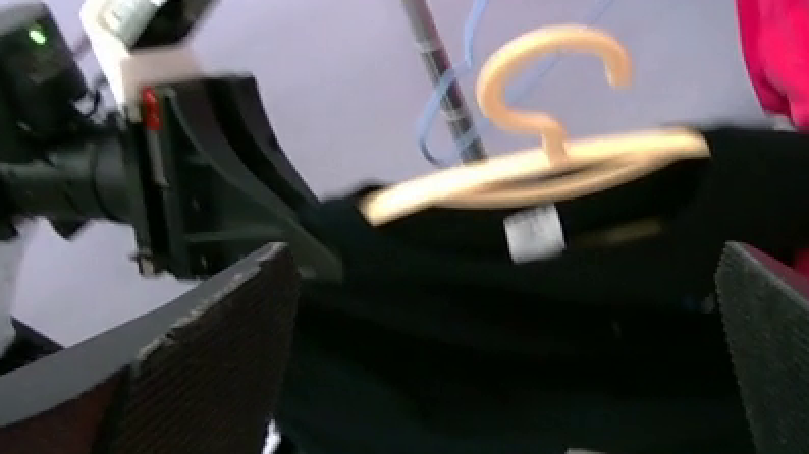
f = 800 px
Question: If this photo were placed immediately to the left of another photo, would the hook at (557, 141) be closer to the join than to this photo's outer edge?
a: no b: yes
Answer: b

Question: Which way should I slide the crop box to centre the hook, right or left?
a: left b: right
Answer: b

